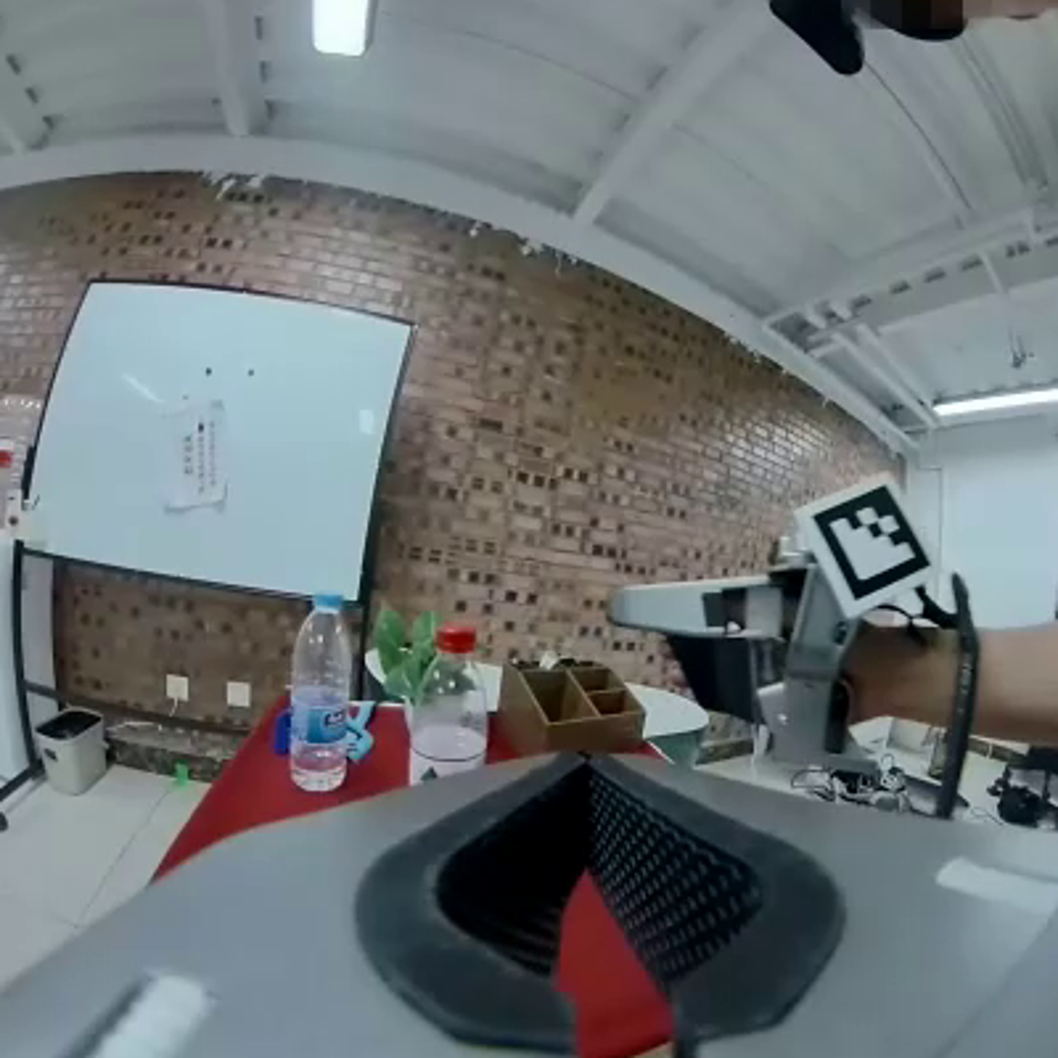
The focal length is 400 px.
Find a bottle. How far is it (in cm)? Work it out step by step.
Pixel: (450, 712)
Endpoints: (413, 703), (485, 703)
Size in pixels = 485 - 413 = 72 px
Actual size: about 5.8 cm
Depth = focal length * actual size / size in pixels = 400 * 5.8 / 72 = 32.2 cm
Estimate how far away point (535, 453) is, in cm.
163.2
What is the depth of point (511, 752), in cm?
57.5
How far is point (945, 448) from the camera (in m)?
2.827
